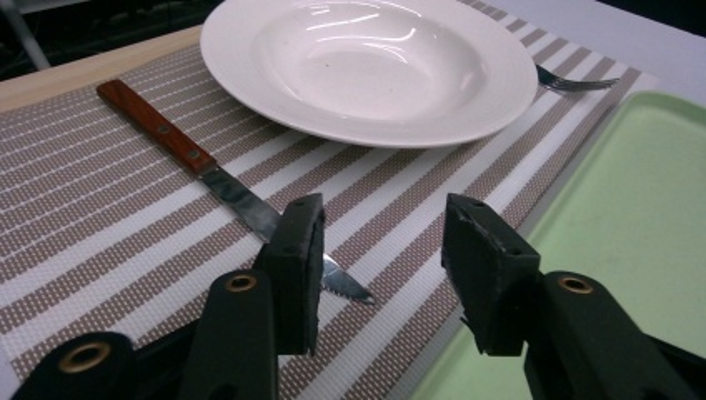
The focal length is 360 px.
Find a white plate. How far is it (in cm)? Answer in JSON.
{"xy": [373, 72], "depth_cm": 25.6}
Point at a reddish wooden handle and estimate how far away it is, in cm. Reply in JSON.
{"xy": [125, 102], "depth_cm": 21.1}
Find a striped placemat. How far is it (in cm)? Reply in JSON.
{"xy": [120, 240], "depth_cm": 16.0}
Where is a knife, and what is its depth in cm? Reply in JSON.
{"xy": [258, 214], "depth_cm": 17.3}
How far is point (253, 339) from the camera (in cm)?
5.5
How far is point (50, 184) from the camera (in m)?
0.176
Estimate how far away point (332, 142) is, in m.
0.216
